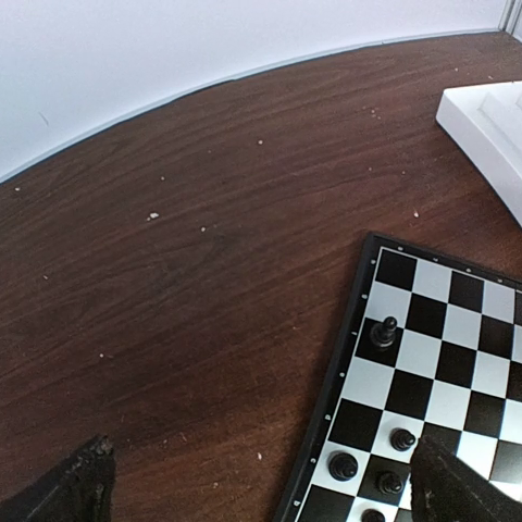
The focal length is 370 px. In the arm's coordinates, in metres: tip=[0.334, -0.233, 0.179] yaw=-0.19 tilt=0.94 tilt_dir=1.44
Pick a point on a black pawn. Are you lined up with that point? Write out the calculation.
Black pawn: pixel (343, 467)
Spot straight below the gripper: (281, 461)
Offset right in the picture ≈ 0.041 m
Offset up in the picture ≈ -0.005 m
Picture right, in the arm's axes = (cos(yaw), sin(yaw)) = (cos(-0.19), sin(-0.19)) = (0.982, -0.189)
Picture up, in the arm's axes = (-sin(yaw), cos(yaw)) = (0.189, 0.982)
Move = offset right · picture right + offset up · picture up = 0.041 · (0.982, -0.189) + (-0.005) · (0.189, 0.982) = (0.039, -0.013) m
Goal = tip + move = (0.334, -0.233) + (0.039, -0.013) = (0.373, -0.246) m
Distance to move = √(0.039² + (-0.013)²) = 0.041 m
Lined up (within 0.02 m)? 0.041 ≥ 0.02, so no
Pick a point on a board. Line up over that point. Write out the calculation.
Board: pixel (469, 377)
Spot straight below the gripper: (281, 461)
Offset right in the picture ≈ 0.142 m
Offset up in the picture ≈ 0.049 m
Picture right, in the arm's axes = (cos(yaw), sin(yaw)) = (cos(-0.19), sin(-0.19)) = (0.982, -0.189)
Picture up, in the arm's axes = (-sin(yaw), cos(yaw)) = (0.189, 0.982)
Move = offset right · picture right + offset up · picture up = 0.142 · (0.982, -0.189) + 0.049 · (0.189, 0.982) = (0.149, 0.021) m
Goal = tip + move = (0.334, -0.233) + (0.149, 0.021) = (0.483, -0.212) m
Distance to move = √(0.149² + 0.021²) = 0.150 m
Lined up before the move (within 0.02 m)? 0.150 ≥ 0.02, so no
